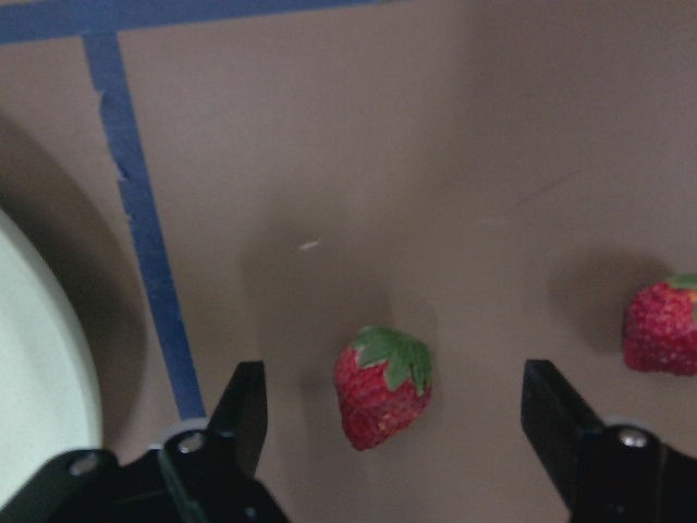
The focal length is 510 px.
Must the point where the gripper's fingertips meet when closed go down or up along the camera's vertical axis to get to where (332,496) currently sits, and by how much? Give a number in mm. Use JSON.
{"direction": "down", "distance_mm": 56}

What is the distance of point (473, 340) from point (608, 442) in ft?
0.24

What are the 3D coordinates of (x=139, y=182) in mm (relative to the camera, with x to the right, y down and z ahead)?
(-66, -23, 154)

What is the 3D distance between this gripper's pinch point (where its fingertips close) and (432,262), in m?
0.04

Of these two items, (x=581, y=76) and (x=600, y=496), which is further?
(x=581, y=76)

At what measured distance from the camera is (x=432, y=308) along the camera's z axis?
17.3 centimetres

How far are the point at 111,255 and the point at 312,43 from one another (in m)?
0.09

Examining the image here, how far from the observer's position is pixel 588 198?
161mm

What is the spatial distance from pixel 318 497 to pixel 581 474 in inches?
4.83

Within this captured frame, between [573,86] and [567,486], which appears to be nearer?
[567,486]

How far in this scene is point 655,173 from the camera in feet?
0.52

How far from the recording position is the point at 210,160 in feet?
0.50

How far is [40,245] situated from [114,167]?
36mm

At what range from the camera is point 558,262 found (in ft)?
0.55

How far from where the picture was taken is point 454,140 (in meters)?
0.15

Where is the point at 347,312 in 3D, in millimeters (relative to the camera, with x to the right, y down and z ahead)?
(-3, 18, 172)

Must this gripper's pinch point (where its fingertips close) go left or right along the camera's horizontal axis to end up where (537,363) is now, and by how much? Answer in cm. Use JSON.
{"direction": "right", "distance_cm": 4.0}

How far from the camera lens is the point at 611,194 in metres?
0.16

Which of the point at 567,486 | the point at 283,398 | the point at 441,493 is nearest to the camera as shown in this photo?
the point at 567,486

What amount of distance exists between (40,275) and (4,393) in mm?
61

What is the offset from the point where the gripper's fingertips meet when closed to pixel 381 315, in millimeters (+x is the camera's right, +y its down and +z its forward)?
(-3, -19, 14)

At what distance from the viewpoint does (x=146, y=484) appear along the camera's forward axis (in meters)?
0.10

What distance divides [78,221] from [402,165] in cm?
10.1

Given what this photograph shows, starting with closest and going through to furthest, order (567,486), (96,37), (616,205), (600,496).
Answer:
(600,496)
(567,486)
(96,37)
(616,205)

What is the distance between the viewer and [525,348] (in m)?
0.18

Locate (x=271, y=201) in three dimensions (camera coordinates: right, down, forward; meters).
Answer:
(-0.026, -0.018, 0.158)

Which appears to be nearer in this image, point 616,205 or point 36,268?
point 36,268
